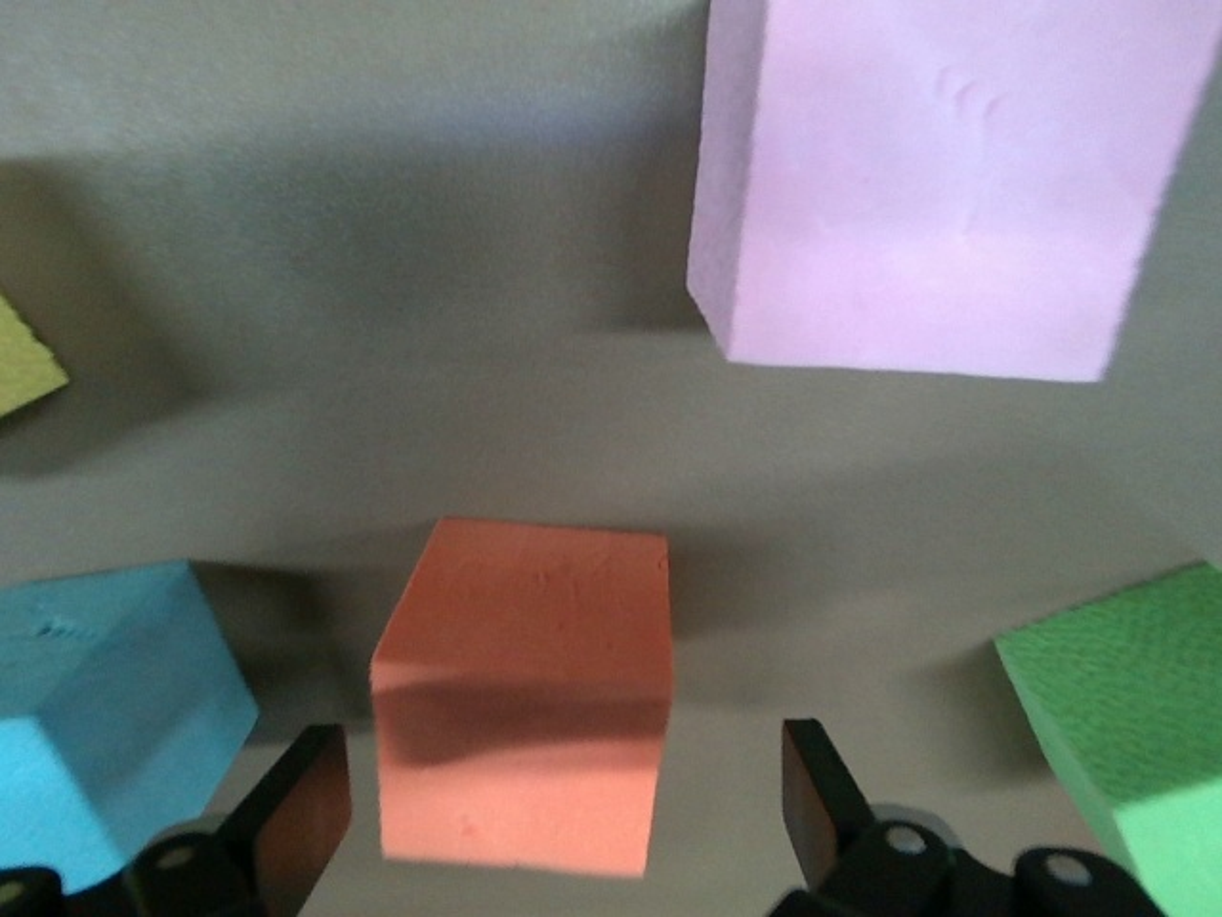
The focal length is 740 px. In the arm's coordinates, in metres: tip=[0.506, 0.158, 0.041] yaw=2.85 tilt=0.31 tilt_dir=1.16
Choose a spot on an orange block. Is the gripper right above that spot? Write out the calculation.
Orange block: pixel (526, 690)
Spot straight below the gripper: (566, 730)
Gap right in the picture ≈ -0.007 m
Gap up in the picture ≈ 0.020 m
Picture right, in the arm's axes = (cos(yaw), sin(yaw)) = (cos(2.85), sin(2.85)) = (-0.958, 0.287)
Picture up, in the arm's axes = (-sin(yaw), cos(yaw)) = (-0.287, -0.958)
Move = gap right · picture right + gap up · picture up = -0.007 · (-0.958, 0.287) + 0.020 · (-0.287, -0.958) = (0.001, -0.021) m
Target = tip + move = (0.506, 0.158) + (0.001, -0.021) = (0.507, 0.137) m
Length of the move = √(0.001² + (-0.021)²) = 0.021 m
Lined up (within 0.02 m)? 0.021 ≥ 0.02, so no
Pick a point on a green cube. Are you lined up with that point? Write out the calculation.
Green cube: pixel (1127, 747)
Spot straight below the gripper: (566, 730)
Gap right in the picture ≈ 0.131 m
Gap up in the picture ≈ -0.011 m
Picture right, in the arm's axes = (cos(yaw), sin(yaw)) = (cos(2.85), sin(2.85)) = (-0.958, 0.287)
Picture up, in the arm's axes = (-sin(yaw), cos(yaw)) = (-0.287, -0.958)
Move = gap right · picture right + gap up · picture up = 0.131 · (-0.958, 0.287) + (-0.011) · (-0.287, -0.958) = (-0.122, 0.048) m
Target = tip + move = (0.506, 0.158) + (-0.122, 0.048) = (0.384, 0.206) m
Length of the move = √((-0.122)² + 0.048²) = 0.131 m
Lined up (within 0.02 m)? 0.131 ≥ 0.02, so no
